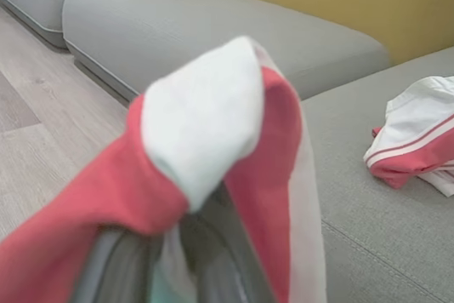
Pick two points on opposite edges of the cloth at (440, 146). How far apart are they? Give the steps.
Actual size ≈ 14.3 cm
Endpoints: (439, 77), (441, 192)
Size in pixels = sqrt((441 - 439)^2 + (192 - 77)^2) = 115 px
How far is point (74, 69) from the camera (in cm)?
171.1
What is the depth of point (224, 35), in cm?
105.8
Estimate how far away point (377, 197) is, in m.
0.508
